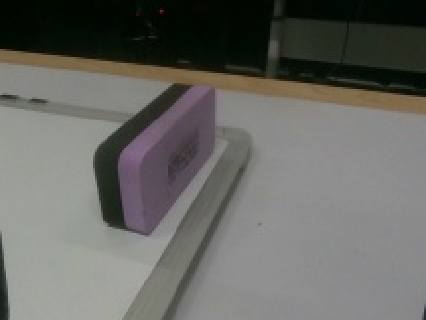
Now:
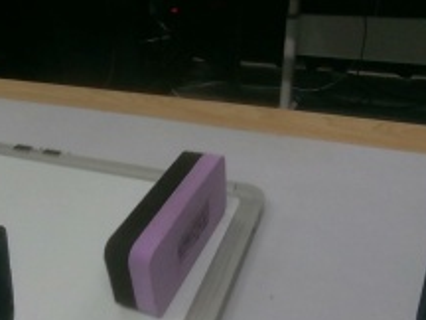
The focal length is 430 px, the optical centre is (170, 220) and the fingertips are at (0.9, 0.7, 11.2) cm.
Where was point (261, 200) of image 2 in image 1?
[249, 143]
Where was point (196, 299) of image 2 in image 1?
[184, 221]
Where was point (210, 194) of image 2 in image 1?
[199, 123]
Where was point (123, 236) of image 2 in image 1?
[113, 142]
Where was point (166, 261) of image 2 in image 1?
[156, 174]
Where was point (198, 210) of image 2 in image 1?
[188, 134]
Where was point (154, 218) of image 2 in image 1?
[145, 130]
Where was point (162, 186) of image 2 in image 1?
[152, 108]
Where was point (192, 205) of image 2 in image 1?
[183, 126]
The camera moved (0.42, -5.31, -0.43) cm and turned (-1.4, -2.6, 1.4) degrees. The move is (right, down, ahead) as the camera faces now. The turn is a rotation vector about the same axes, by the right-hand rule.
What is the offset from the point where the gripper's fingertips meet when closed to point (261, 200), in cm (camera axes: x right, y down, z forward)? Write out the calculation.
Match in image 1: (249, 143)
Lens distortion: small
Without the rotation = (249, 143) rotated by (1.4, 2.6, -1.4) degrees = (268, 129)
Disparity in y = 129 − 200 = -71 px
Pixels from centre = 129 − 220 = -91 px
Depth = (focal length × move down − pixels from centre × move ahead) ÷ disparity = (430 × (-5.31) − (-91) × (-0.43)) ÷ (-71) = (-2283.3 − 39.13) ÷ (-71) = -2322.43 ÷ (-71) = 32.7 cm
Right of the camera = (x − centre x) × depth ÷ focal length = (261 − 170) × 32.7 ÷ 430 = 6.9 cm
Down from the camera = (y − centre y) × depth ÷ focal length = (200 − 220) × 32.7 ÷ 430 = -1.5 cm
From the fingertips = (right, down, depth) − fingertips = (6.9, -1.5, 32.7) − (0.9, 0.7, 11.2) = (6.0, -2.2, 21.5) cm
Between the fingers? no
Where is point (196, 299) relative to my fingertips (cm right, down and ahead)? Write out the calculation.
Match in image 1: (184, 221)
Lens distortion: small
Without the rotation = (184, 221) rotated by (1.4, 2.6, -1.4) degrees = (203, 210)
Disparity in y = 210 − 299 = -89 px
Pixels from centre = 210 − 220 = -10 px
Depth = (focal length × move down − pixels from centre × move ahead) ÷ disparity = (430 × (-5.31) − (-10) × (-0.43)) ÷ (-89) = (-2283.3 − 4.3) ÷ (-89) = -2287.6 ÷ (-89) = 25.7 cm
Right of the camera = (x − centre x) × depth ÷ focal length = (196 − 170) × 25.7 ÷ 430 = 1.6 cm
Down from the camera = (y − centre y) × depth ÷ focal length = (299 − 220) × 25.7 ÷ 430 = 4.7 cm
From the fingertips = (right, down, depth) − fingertips = (1.6, 4.7, 25.7) − (0.9, 0.7, 11.2) = (0.7, 4.0, 14.5) cm
Between the fingers? no
